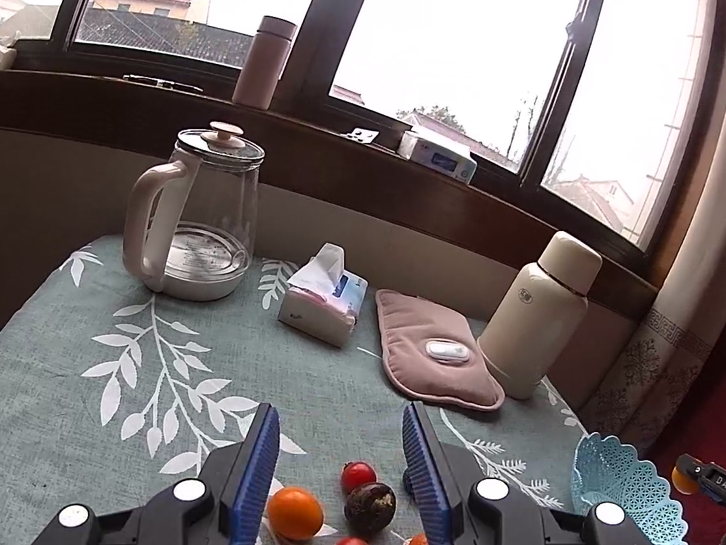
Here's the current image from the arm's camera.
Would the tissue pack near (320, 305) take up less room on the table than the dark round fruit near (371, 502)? no
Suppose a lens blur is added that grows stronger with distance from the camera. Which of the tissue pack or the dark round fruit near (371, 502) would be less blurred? the dark round fruit
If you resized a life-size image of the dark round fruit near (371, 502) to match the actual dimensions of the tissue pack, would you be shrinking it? no
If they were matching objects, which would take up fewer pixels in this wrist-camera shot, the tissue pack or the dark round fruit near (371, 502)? the tissue pack
